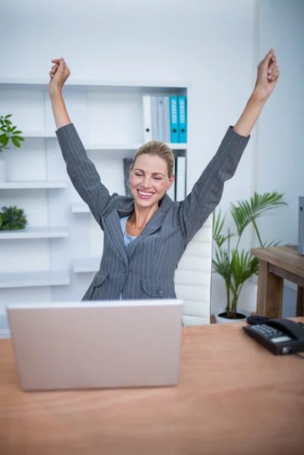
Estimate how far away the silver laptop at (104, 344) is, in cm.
84.3
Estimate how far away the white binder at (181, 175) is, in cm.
296.3
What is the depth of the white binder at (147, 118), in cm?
293.0
